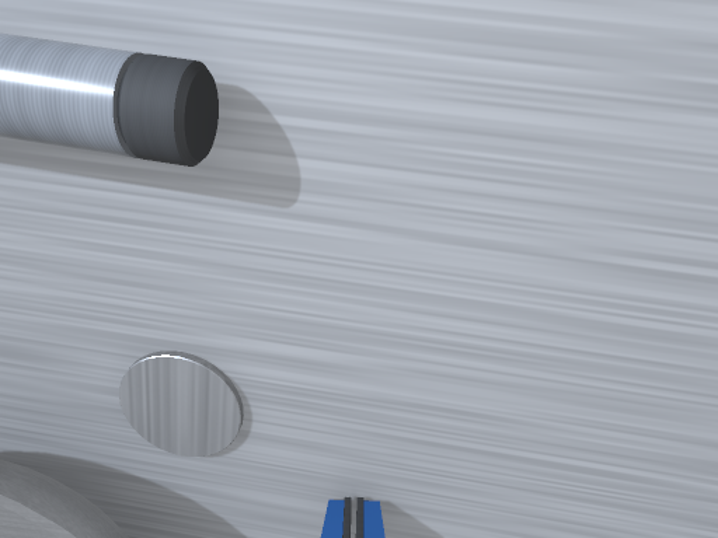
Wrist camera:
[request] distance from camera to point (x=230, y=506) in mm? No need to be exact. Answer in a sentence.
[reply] Its depth is about 122 millimetres.
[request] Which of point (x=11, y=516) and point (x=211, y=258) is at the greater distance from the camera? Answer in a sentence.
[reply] The farther one is point (x=11, y=516).
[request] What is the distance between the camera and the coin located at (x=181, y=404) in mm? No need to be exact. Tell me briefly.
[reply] Approximately 108 millimetres.
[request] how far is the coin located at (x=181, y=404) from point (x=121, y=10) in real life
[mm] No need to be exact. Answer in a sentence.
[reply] It comes to 70 millimetres.
